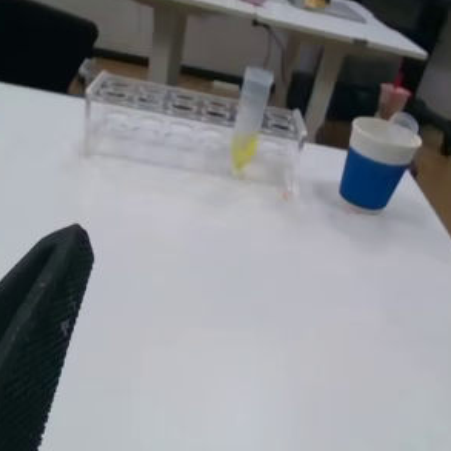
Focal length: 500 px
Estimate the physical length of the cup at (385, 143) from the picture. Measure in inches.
about 3.8 in
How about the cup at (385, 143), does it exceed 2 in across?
yes
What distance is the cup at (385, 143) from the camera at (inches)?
about 21.0 in
